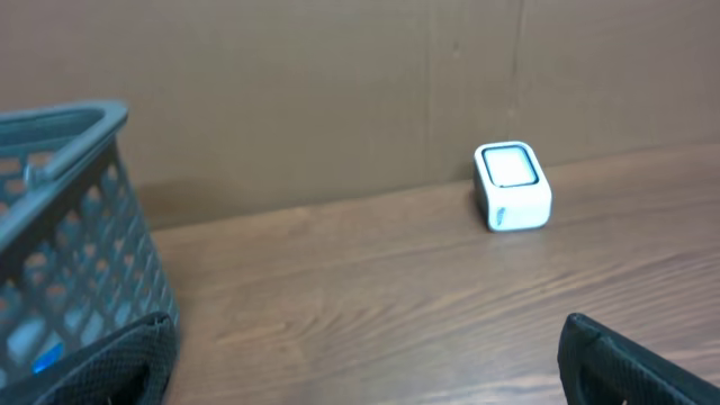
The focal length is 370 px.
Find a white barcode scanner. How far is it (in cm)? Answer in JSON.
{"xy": [513, 192], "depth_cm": 52.7}
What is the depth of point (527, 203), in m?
0.525
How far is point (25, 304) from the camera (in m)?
0.217
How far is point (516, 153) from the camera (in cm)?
57.0
